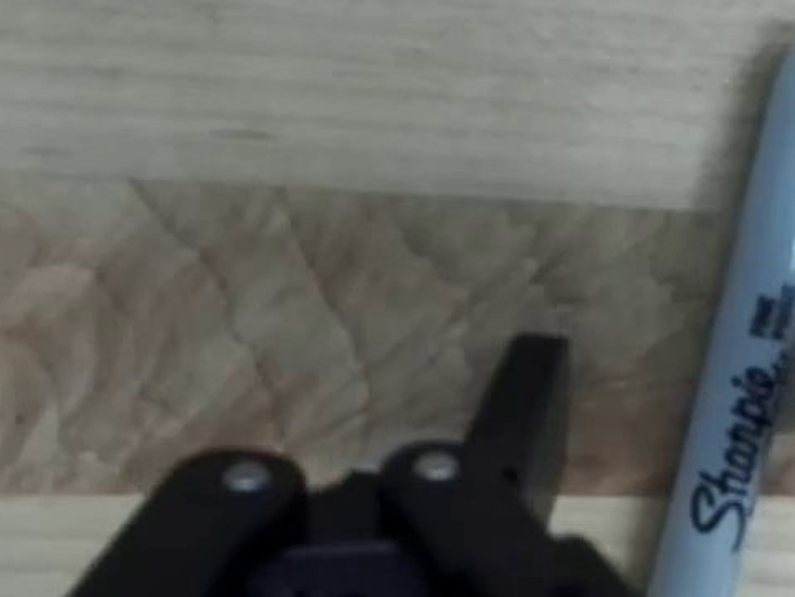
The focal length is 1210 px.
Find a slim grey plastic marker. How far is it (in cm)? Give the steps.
Position in the image: (754, 339)
Opposite edges: (710, 331), (791, 350)
Apparent size = √((791 − 710)² + (350 − 331)²) = 83 px
Physical size ≈ 1.1 cm
Depth = focal length × physical size ÷ apparent size = 1210 × 1.1 ÷ 83 = 16.0 cm
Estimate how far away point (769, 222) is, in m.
0.16
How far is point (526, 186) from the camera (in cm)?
16.1
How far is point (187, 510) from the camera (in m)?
0.12
